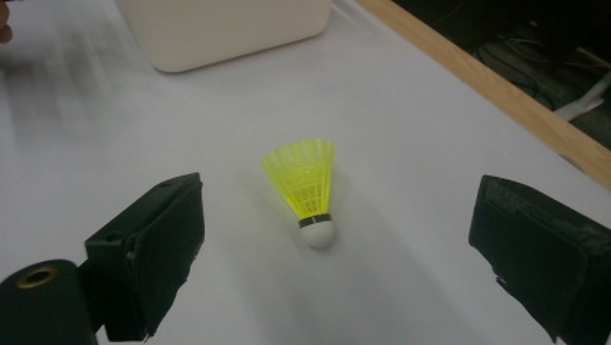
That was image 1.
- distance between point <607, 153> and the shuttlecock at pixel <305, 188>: 14.7 inches
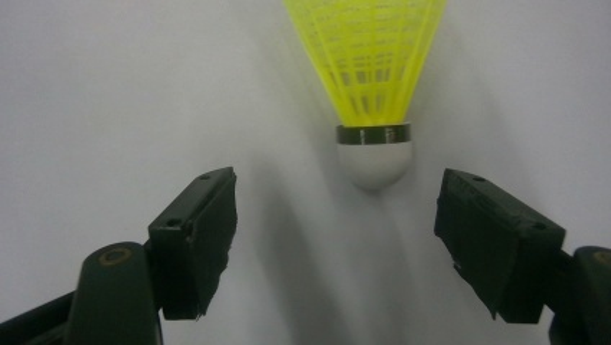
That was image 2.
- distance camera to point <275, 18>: 5.4 inches
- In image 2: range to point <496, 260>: 2.8 inches
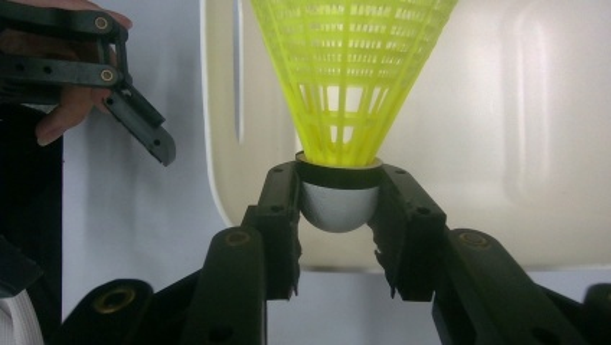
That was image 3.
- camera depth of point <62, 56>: 6.7 inches
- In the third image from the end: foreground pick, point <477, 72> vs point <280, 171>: Point <280, 171>
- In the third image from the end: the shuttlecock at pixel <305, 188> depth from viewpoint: 9.4 inches
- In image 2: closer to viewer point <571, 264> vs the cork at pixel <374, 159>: Point <571, 264>
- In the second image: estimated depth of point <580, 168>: 5.2 inches
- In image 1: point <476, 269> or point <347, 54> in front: Point <476, 269>
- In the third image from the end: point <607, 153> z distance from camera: 14.3 inches
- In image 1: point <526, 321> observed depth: 9.2 inches
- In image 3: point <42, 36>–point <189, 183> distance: 5.2 inches
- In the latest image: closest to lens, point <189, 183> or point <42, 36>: Point <42, 36>
